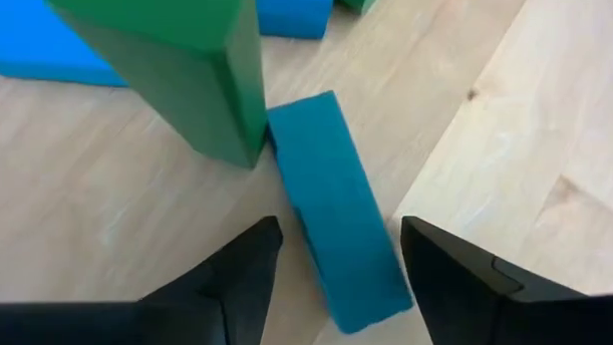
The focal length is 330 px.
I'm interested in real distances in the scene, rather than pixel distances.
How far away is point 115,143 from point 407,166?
3.36 inches

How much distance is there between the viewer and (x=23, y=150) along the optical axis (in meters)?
0.090

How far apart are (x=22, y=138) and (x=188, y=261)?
0.192 feet

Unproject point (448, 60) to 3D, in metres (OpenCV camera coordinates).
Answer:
(0.045, -0.035, 0.103)

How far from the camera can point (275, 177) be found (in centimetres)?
9.5

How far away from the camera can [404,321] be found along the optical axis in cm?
9.3

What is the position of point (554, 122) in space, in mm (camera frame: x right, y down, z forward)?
(78, -16, 101)

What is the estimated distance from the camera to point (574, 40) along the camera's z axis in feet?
0.346

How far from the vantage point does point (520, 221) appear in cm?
9.7

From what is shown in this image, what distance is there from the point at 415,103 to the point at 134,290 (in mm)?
97

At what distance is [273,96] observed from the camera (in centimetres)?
9.9

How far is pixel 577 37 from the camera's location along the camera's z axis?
10.6 cm

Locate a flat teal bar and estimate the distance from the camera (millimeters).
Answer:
(339, 256), 89 millimeters

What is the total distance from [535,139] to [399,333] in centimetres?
7.2

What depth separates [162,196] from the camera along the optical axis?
0.296 ft
